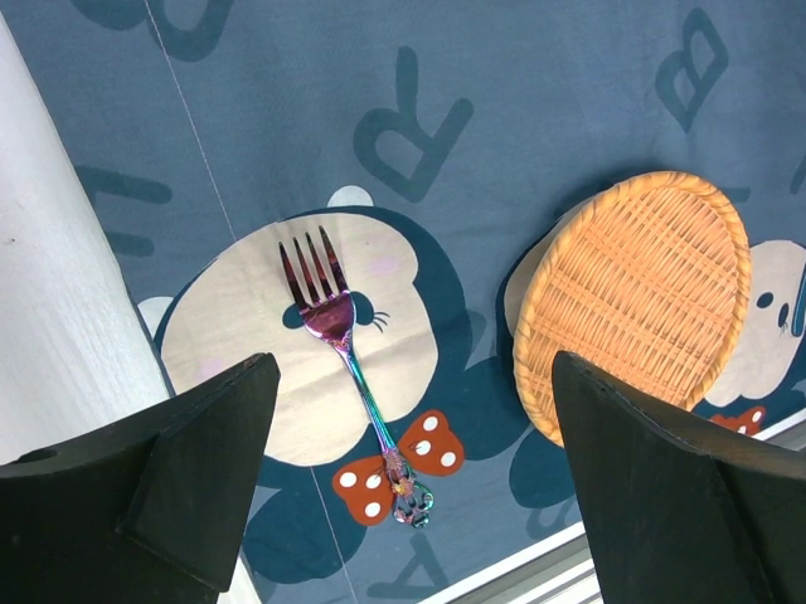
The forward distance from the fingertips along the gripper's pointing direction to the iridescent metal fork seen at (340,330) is 6.8 centimetres.
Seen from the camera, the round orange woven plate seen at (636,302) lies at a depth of 30.7 centimetres.
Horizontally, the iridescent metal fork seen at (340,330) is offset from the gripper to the left.
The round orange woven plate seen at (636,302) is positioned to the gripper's right.
